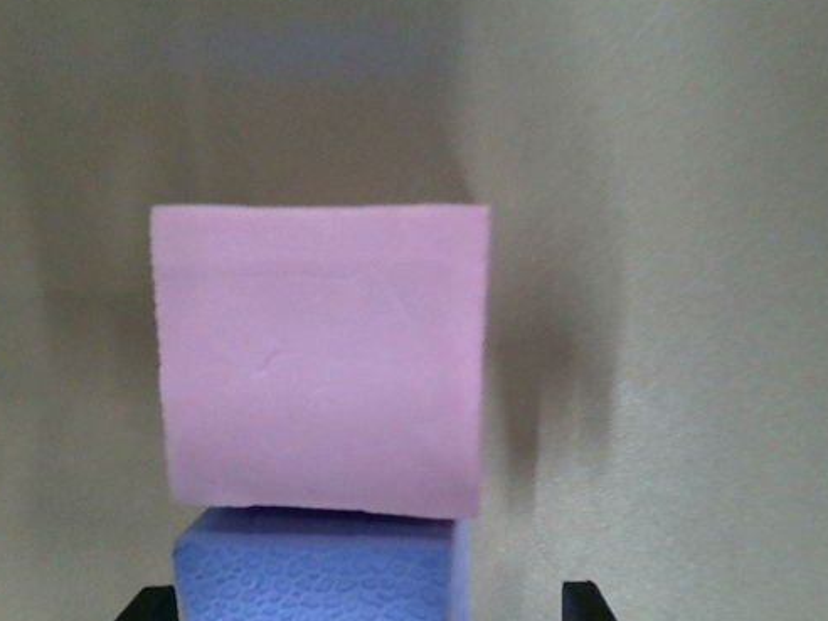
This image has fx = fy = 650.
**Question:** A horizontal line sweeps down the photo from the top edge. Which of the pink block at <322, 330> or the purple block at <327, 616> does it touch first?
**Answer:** the pink block

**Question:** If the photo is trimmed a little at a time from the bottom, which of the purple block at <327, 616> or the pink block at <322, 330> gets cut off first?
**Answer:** the purple block

